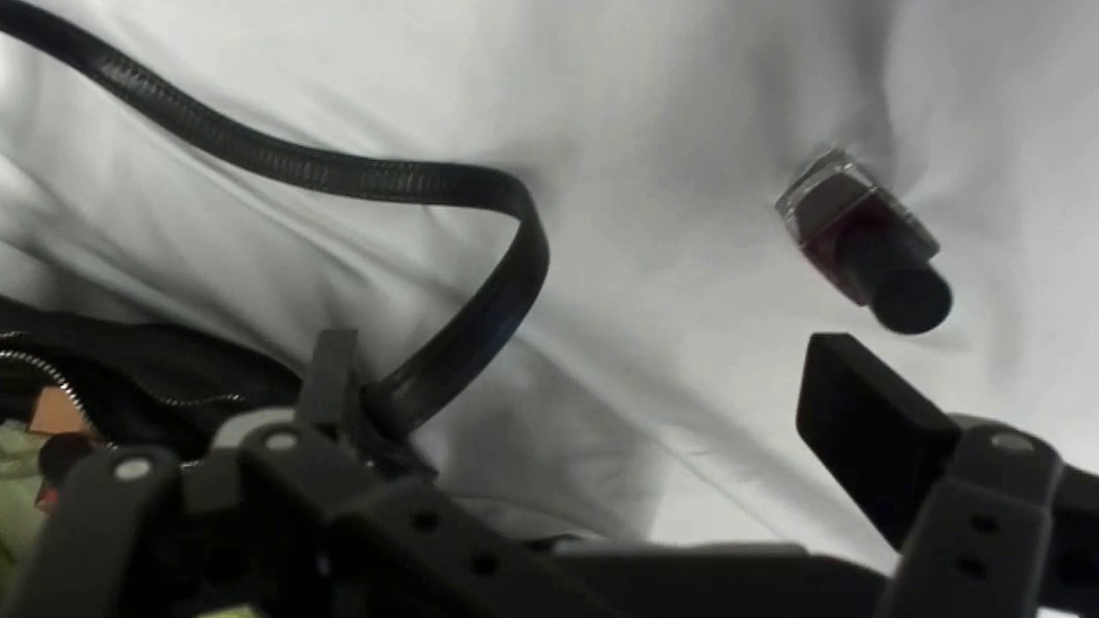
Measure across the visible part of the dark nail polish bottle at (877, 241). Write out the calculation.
Actual size ≈ 2.9 cm
Edge pixels: (834, 285), (909, 210)
Size in the image = sqrt((909 - 834)^2 + (285 - 210)^2) = 106 px
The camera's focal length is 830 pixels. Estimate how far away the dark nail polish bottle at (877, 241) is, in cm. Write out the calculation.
Depth = focal length * actual size / size in the image = 830 * 2.9 / 106 = 22.7 cm
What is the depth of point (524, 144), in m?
0.284
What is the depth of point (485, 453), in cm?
32.8
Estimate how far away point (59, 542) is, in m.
0.094
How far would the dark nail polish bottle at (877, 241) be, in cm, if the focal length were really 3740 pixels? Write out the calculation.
Depth = focal length * actual size / size in the image = 3740 * 2.9 / 106 = 102.3 cm
